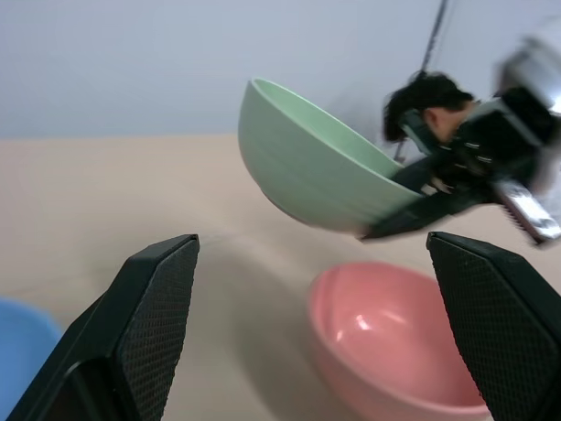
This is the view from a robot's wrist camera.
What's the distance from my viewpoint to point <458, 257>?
Estimated at 0.086 m.
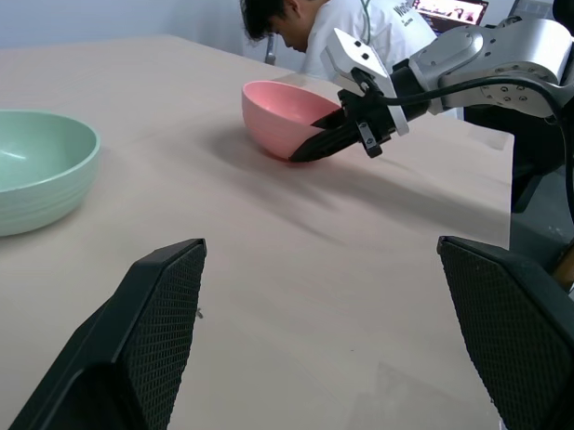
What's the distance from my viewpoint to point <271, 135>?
Estimated at 0.396 m.
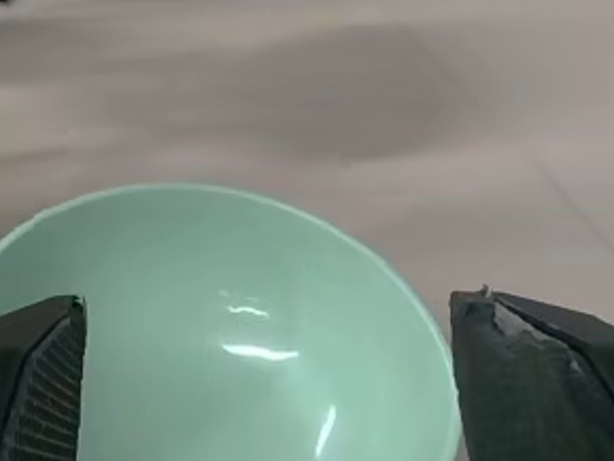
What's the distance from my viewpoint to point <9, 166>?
Estimated at 0.362 m.
